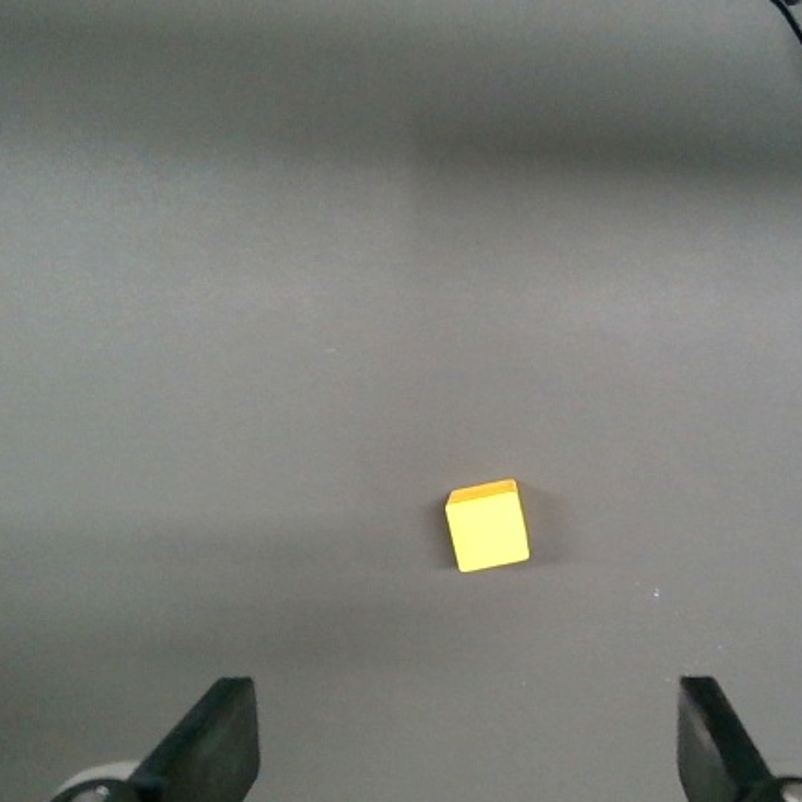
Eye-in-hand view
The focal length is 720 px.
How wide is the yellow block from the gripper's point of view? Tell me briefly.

About 5.0 centimetres.

